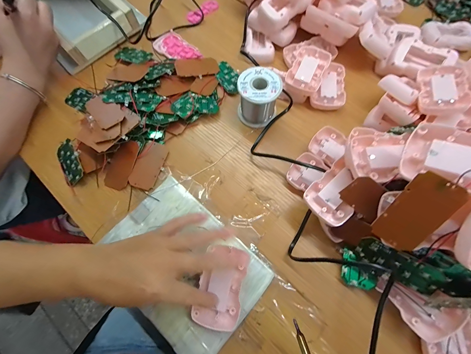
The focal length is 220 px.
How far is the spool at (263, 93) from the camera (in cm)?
33.5
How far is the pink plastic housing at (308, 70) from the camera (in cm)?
36.4
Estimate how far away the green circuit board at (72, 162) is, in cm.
33.4
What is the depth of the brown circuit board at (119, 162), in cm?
33.0
